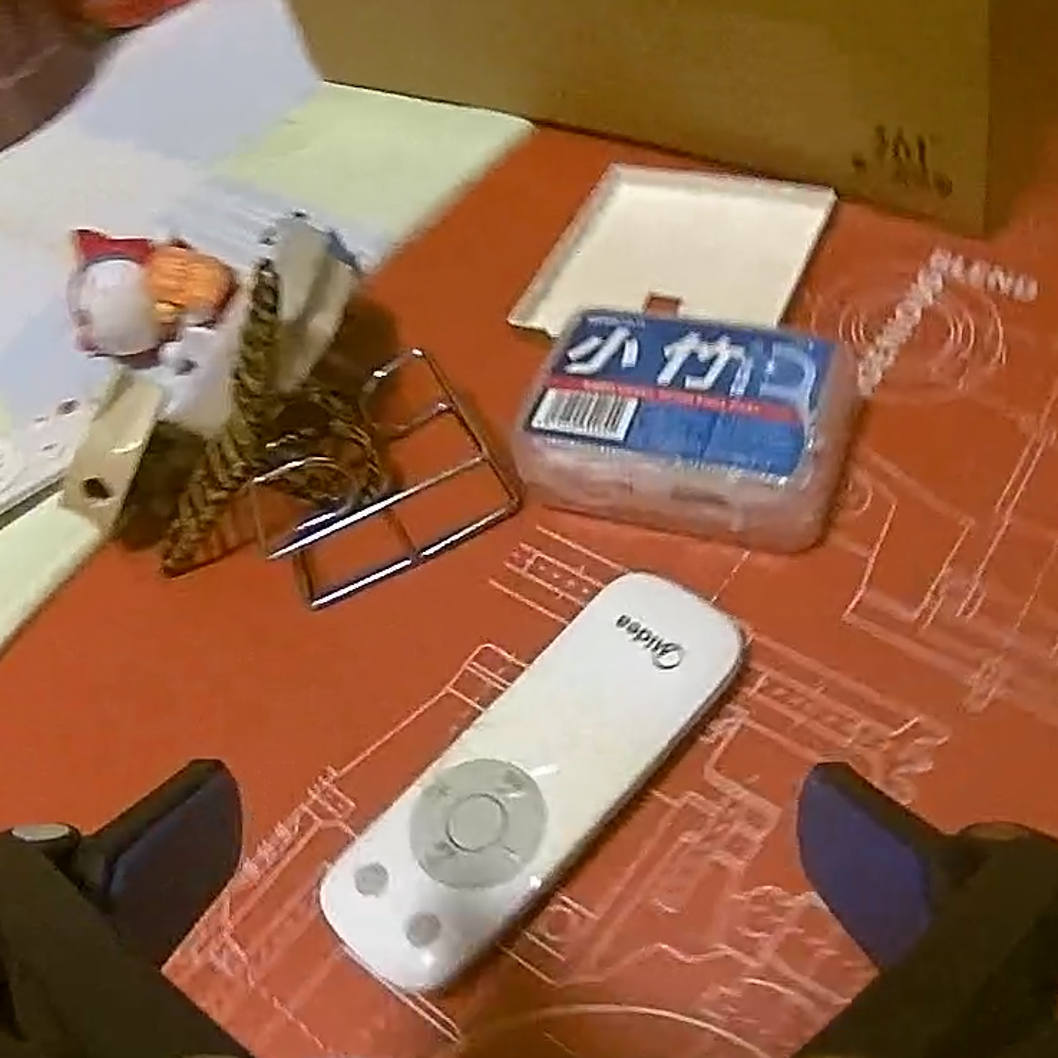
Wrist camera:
- I need the image direction: is the white remote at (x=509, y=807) up or down from the blue label in this shot?
- Down
- Compared to the white remote, is the blue label more to the left or to the right in this photo?
- Right
